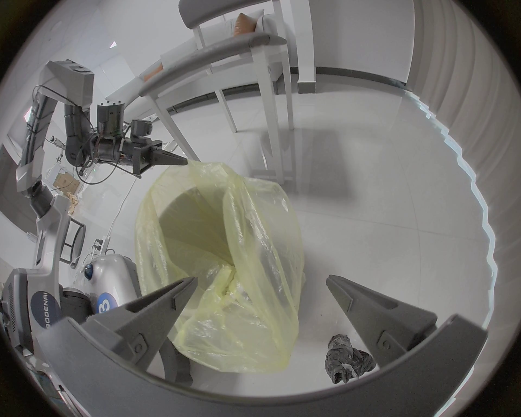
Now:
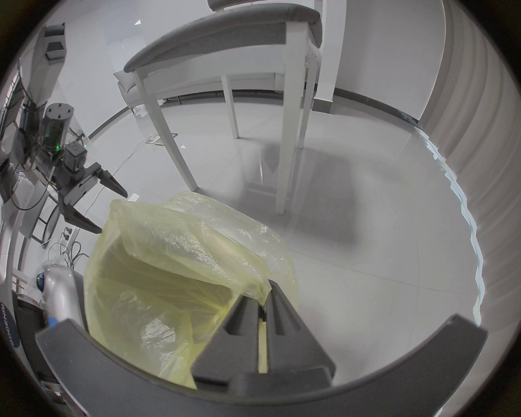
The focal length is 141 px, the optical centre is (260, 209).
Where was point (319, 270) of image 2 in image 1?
[321, 221]
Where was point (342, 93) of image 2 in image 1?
[325, 70]
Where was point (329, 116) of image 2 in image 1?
[315, 96]
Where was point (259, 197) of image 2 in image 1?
[263, 175]
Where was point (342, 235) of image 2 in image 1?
[337, 192]
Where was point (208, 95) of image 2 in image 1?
[200, 99]
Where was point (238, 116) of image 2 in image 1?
[233, 112]
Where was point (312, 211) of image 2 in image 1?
[308, 178]
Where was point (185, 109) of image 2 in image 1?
[182, 116]
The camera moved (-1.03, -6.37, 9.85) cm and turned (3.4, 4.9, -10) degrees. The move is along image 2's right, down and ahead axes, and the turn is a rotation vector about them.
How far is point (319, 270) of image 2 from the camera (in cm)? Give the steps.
Match in image 1: (321, 221)
Lens distortion: too large to triangulate
Estimated depth ~ 32.8 cm
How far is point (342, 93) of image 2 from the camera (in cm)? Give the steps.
Match in image 1: (325, 70)
Lens distortion: too large to triangulate
Estimated depth ~ 113.1 cm
